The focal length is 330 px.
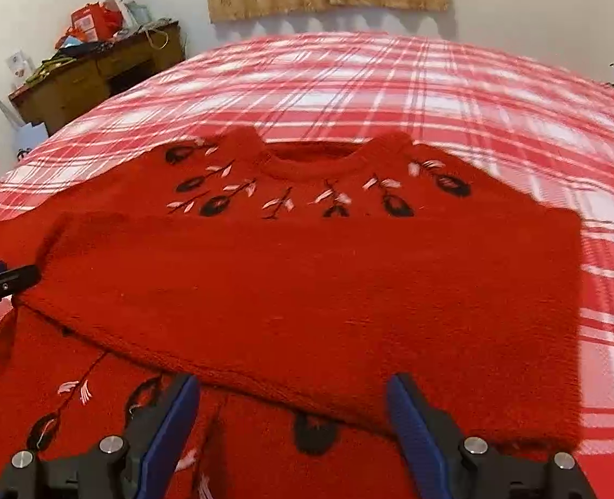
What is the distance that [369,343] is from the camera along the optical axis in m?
0.130

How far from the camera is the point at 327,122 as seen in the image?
335 millimetres

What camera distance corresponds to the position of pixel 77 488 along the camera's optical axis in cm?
4.8

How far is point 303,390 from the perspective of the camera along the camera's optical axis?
11.7 cm

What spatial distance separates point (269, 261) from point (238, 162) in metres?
0.134

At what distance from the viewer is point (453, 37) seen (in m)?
1.519

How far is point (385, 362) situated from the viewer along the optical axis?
12.3 cm

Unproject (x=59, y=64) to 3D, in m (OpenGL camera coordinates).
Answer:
(-1.279, 1.044, -1.181)

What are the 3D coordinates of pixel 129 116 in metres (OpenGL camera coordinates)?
(-0.319, 0.254, -0.511)

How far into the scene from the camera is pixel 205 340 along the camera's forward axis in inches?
5.51

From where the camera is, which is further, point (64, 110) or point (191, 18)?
point (191, 18)

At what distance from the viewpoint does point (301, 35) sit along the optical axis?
1.023 meters

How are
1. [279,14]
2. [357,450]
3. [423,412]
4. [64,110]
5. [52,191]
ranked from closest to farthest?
1. [423,412]
2. [357,450]
3. [52,191]
4. [64,110]
5. [279,14]

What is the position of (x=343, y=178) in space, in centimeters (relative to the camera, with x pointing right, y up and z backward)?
(2.7, 5.2, -23.7)

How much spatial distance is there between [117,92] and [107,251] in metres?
2.176

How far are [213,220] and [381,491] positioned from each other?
18.6cm

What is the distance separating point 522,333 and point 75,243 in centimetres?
29.1

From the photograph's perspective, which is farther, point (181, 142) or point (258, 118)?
point (258, 118)

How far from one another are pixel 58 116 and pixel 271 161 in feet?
6.065

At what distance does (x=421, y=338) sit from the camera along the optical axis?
129 millimetres

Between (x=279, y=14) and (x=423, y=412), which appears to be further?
(x=279, y=14)

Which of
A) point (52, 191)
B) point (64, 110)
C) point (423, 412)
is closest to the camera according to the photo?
point (423, 412)

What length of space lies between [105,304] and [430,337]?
0.563ft
